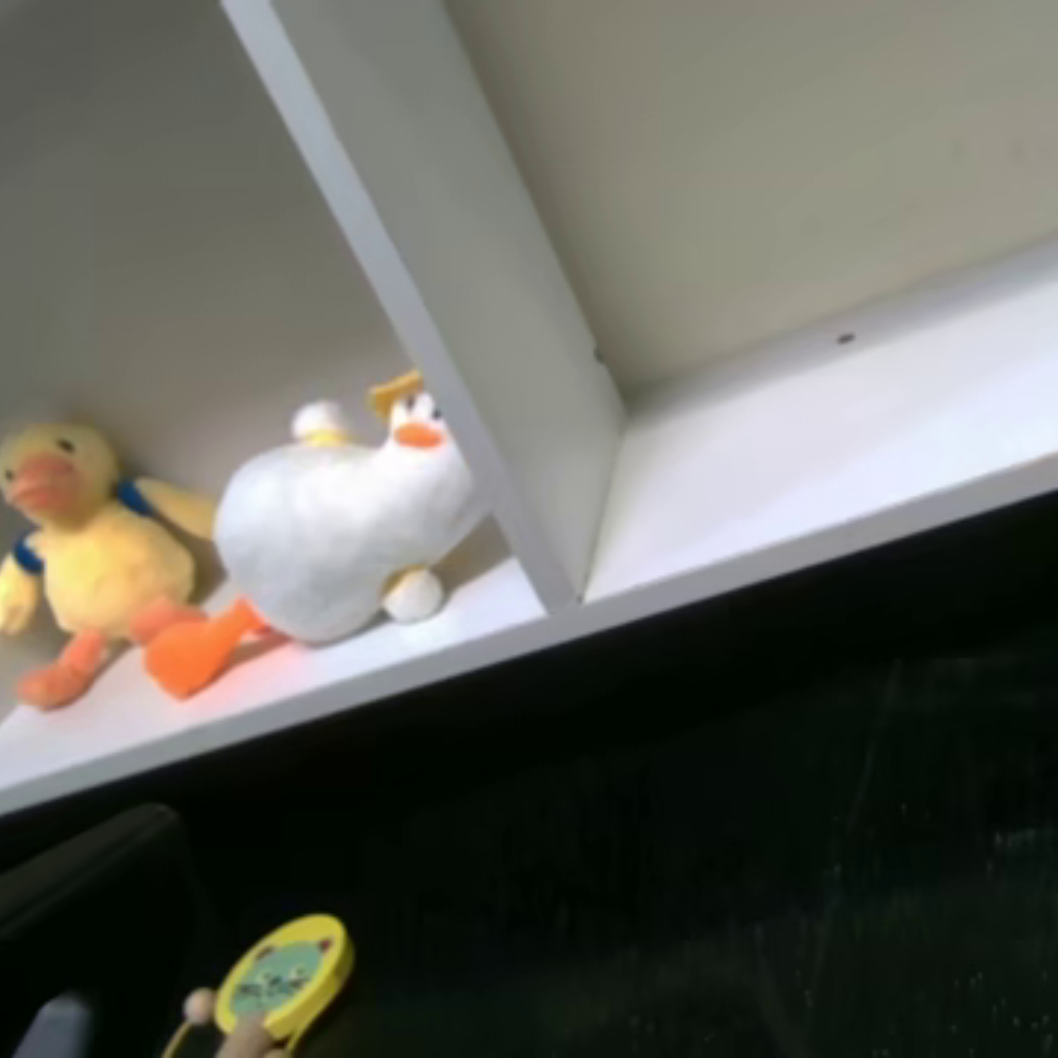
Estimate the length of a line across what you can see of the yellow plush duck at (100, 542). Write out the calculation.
Physical size ≈ 11.3 cm
Opposite edges: (93, 680), (106, 442)
Apparent size = √((106 − 93)² + (680 − 442)²) = 238 px
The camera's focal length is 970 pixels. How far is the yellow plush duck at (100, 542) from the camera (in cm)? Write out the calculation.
Depth = focal length × physical size ÷ apparent size = 970 × 11.3 ÷ 238 = 46.1 cm
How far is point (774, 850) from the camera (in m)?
0.319
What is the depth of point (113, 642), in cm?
45.3
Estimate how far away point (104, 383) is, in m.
0.463
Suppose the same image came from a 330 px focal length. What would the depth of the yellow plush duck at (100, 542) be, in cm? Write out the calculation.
Depth = focal length × physical size ÷ apparent size = 330 × 11.3 ÷ 238 = 15.7 cm
